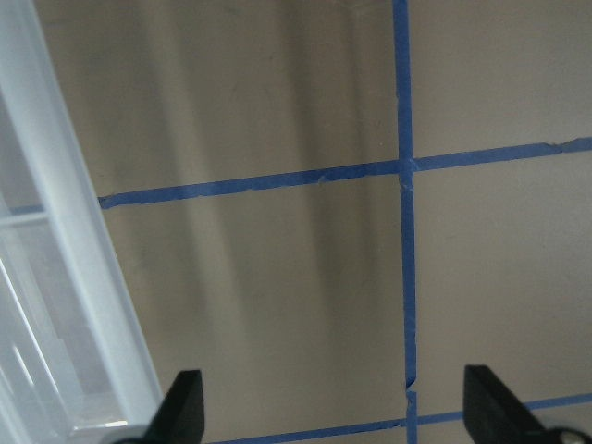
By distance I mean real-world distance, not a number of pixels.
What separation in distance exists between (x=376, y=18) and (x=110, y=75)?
0.580 ft

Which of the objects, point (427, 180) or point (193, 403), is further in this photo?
point (427, 180)

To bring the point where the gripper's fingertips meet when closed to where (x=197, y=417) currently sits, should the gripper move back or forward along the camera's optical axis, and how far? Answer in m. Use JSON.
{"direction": "back", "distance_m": 0.022}

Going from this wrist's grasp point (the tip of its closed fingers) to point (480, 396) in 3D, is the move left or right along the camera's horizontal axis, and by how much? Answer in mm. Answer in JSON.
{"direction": "right", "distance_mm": 44}

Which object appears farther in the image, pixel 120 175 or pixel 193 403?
pixel 120 175

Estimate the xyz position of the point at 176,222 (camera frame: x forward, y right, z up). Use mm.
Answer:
(319, -90, 0)

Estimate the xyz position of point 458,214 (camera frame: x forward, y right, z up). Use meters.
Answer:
(0.328, 0.122, 0.006)

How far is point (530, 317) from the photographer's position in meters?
0.364

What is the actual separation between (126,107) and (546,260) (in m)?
0.338

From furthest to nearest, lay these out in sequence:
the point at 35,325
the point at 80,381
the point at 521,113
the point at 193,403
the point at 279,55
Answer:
the point at 80,381 → the point at 35,325 → the point at 521,113 → the point at 279,55 → the point at 193,403

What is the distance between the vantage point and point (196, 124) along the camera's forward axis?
0.968 feet

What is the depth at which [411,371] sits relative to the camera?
1.237 ft

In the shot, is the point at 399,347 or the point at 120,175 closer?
the point at 120,175

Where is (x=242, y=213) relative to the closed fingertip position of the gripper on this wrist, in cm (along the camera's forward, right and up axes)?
(15.9, -5.3, 6.4)

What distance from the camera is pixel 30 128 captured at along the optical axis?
0.949 ft

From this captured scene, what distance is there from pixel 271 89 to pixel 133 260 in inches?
6.46

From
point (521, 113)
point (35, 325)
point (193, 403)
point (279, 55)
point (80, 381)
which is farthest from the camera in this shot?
point (80, 381)

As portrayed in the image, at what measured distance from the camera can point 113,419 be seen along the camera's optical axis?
37.8 centimetres

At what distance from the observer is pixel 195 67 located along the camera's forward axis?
0.927 ft

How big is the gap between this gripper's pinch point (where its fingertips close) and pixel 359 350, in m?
0.217

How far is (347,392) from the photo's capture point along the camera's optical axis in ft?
1.253

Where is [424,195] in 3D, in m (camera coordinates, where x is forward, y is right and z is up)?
(0.321, 0.094, 0.020)

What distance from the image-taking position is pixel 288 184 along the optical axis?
1.027ft

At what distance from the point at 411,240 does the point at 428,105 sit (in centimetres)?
10.2

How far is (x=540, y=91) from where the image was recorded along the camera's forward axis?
0.980 ft

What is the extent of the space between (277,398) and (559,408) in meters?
0.265

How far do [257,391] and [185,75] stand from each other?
0.265 meters
